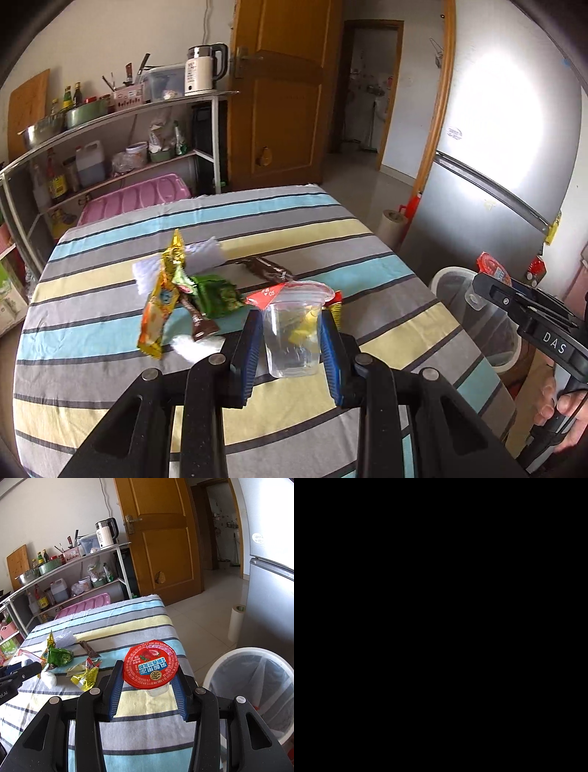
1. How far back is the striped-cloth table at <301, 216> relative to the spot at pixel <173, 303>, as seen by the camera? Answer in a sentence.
Relative to the spot at pixel <173, 303>, the striped-cloth table at <301, 216> is further back by 17.7 centimetres.
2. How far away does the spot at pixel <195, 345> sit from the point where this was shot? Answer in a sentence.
Seen from the camera, the spot at pixel <195, 345> lies at a depth of 16.4 centimetres.
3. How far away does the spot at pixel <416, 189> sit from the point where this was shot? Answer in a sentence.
In this image, the depth of the spot at pixel <416, 189> is roughly 112.6 centimetres.
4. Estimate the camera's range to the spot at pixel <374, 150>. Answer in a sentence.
The depth of the spot at pixel <374, 150> is 312.9 centimetres.
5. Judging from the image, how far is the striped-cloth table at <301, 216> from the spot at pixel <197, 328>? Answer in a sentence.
The Euclidean distance from the striped-cloth table at <301, 216> to the spot at pixel <197, 328> measures 25.7 centimetres.
